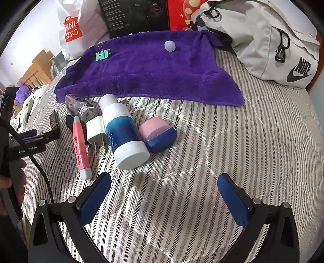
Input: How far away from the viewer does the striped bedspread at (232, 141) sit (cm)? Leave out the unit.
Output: 13.6
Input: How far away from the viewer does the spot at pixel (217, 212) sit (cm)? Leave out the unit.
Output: 10.5
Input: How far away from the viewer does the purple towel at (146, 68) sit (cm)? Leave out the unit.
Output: 20.4
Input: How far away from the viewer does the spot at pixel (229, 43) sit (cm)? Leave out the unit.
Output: 20.3
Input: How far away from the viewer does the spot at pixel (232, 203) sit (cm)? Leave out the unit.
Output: 7.2
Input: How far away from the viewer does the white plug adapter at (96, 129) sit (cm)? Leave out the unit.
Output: 13.6
